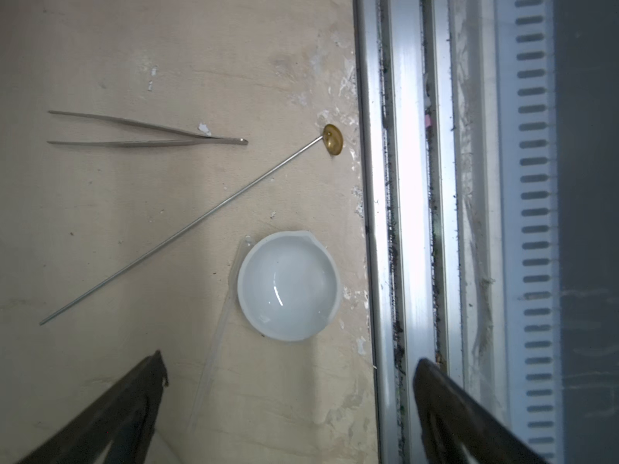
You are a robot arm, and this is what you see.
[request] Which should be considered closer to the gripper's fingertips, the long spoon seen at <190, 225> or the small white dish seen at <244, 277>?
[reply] the small white dish
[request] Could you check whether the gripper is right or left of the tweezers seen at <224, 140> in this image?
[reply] right
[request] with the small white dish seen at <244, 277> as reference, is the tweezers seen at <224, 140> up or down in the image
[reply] up
